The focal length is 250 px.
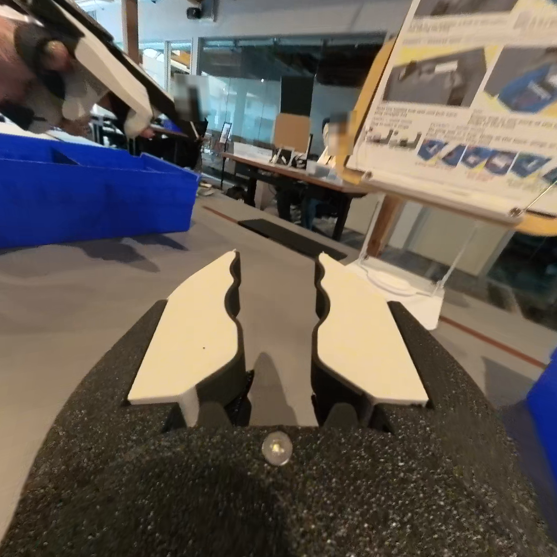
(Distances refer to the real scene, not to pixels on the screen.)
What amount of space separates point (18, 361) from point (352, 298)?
23.6cm

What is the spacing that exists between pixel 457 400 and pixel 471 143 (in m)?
0.418

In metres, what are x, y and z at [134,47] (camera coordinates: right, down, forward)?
(-2.371, -3.817, 4.073)

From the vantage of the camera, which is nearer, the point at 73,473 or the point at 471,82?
the point at 73,473

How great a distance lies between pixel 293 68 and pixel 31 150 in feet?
15.640

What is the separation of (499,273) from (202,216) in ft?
13.035

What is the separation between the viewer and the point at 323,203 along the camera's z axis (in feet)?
8.174

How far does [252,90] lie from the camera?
4455mm

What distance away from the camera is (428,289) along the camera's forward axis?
46.0cm

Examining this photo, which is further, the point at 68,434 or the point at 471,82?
the point at 471,82

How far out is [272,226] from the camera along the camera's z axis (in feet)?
2.058

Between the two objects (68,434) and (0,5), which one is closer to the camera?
(68,434)

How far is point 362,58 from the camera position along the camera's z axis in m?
3.378

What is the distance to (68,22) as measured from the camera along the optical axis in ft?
0.520

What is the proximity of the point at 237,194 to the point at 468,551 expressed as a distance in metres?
2.877

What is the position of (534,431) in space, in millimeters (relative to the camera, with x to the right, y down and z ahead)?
(229, 136, 228)

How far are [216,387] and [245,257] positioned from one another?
365mm

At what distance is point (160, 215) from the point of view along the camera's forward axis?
41.4 centimetres

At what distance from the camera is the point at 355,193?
191.4 centimetres

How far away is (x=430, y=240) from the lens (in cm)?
341.7

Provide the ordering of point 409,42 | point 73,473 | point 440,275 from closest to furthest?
point 73,473 < point 409,42 < point 440,275

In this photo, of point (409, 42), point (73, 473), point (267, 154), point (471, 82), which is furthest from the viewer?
point (267, 154)

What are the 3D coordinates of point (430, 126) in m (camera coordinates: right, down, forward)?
(0.223, -0.224, 0.365)
